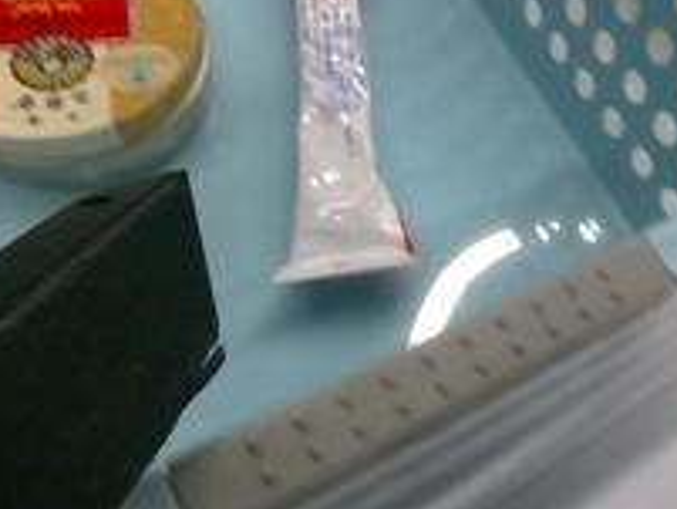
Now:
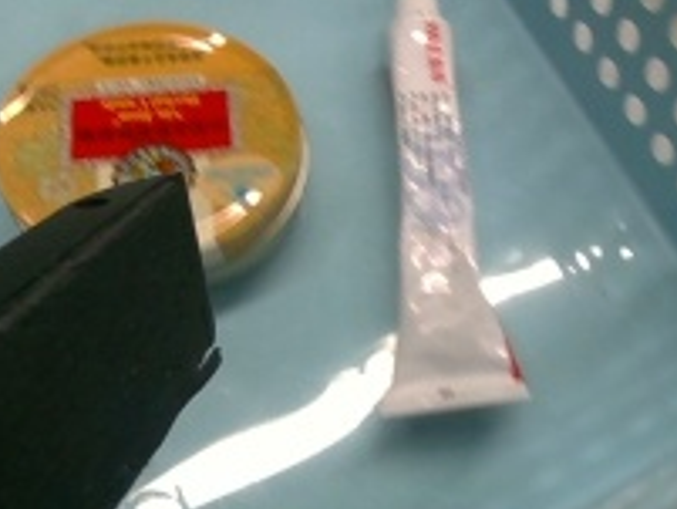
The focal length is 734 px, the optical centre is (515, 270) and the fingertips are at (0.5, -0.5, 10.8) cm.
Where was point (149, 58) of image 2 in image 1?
out of view
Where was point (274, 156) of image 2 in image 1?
[172, 46]
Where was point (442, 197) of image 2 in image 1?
[340, 87]
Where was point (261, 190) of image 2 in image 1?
[158, 75]
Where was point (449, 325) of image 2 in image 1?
[344, 204]
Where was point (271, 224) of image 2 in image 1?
[172, 111]
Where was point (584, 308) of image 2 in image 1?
[481, 197]
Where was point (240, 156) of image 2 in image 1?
[138, 45]
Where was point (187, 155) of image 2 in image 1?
[86, 44]
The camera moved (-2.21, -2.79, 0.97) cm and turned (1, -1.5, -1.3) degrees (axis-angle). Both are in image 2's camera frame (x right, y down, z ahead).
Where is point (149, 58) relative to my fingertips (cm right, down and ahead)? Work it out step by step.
Match in image 1: out of view, so can't triangulate
Estimated depth ≈ 18.1 cm
Right of the camera = (x − centre x) × depth ÷ focal length = (149 − 515) × 18.1 ÷ 734 = -9.0 cm
Down from the camera = (y − centre y) × depth ÷ focal length = (58 − 270) × 18.1 ÷ 734 = -5.2 cm
Offset = (right, down, depth) − fingertips = (-9.0, -5.2, 18.1) − (0.5, -0.5, 10.8) = (-9.5, -4.7, 7.3) cm
Would closing now pinch that exact spot? no
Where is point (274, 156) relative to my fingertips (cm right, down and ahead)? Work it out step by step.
Match in image 1: (172, 46)
Lens distortion: small
Without the rotation = (172, 46) rotated by (-1, 1.5, 1.3) degrees = (202, 55)
Shift in y = 55 − 156 = -101 px
Pixels from centre = 55 − 270 = -215 px
Depth = (focal length × move down − pixels from centre × move ahead) ÷ shift = (734 × (-2.79) − (-215) × 0.97) ÷ (-101) = (-2047.86 − (-208.55)) ÷ (-101) = -1839.31 ÷ (-101) = 18.2 cm
Right of the camera = (x − centre x) × depth ÷ focal length = (274 − 515) × 18.2 ÷ 734 = -6.0 cm
Down from the camera = (y − centre y) × depth ÷ focal length = (156 − 270) × 18.2 ÷ 734 = -2.8 cm
Offset = (right, down, depth) − fingertips = (-6.0, -2.8, 18.2) − (0.5, -0.5, 10.8) = (-6.5, -2.3, 7.4) cm
Would closing now pinch that exact spot? no
